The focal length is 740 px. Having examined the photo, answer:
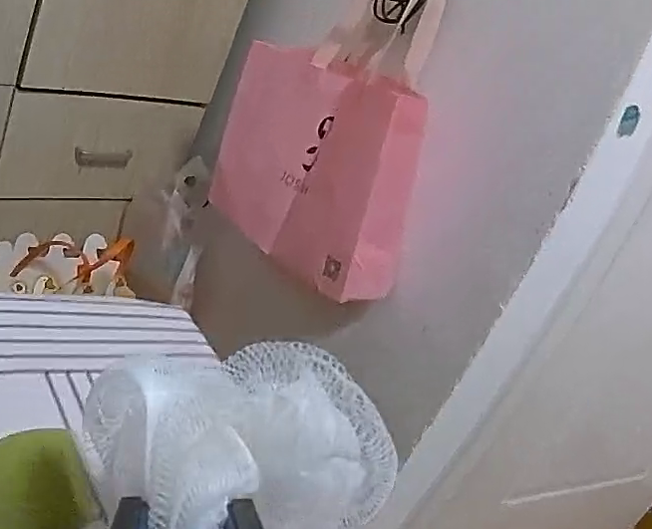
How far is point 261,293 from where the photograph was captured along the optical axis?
1.128m

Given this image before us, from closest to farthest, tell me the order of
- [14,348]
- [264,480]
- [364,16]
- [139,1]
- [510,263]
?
[264,480], [14,348], [510,263], [364,16], [139,1]

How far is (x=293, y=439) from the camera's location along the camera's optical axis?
0.153 m

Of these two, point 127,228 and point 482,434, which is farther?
point 127,228

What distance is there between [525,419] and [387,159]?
1.359 ft

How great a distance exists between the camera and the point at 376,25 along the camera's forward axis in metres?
0.928

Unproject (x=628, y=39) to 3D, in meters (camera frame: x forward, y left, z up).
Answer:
(0.704, -0.320, 0.235)

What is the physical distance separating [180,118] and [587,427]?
0.836m

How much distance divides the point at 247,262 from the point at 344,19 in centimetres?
40.7

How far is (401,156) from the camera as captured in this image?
86.5cm

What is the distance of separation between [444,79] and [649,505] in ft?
4.024

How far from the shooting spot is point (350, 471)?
0.520 ft

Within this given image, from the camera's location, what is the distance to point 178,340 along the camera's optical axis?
377 mm

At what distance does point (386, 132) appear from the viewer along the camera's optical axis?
84.5cm

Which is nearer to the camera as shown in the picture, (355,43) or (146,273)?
(355,43)

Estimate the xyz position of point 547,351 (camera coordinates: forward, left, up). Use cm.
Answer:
(91.2, -28.4, -10.3)

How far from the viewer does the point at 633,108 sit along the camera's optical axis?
72.6 cm

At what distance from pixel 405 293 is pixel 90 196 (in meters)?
0.579

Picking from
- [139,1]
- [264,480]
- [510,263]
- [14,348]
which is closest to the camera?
[264,480]

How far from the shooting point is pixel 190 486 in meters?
0.137

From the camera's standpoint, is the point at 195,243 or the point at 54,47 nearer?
the point at 54,47

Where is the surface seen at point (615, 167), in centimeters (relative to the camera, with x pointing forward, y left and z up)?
(76.6, -31.8, 10.9)

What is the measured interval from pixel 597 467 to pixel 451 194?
67.7 cm
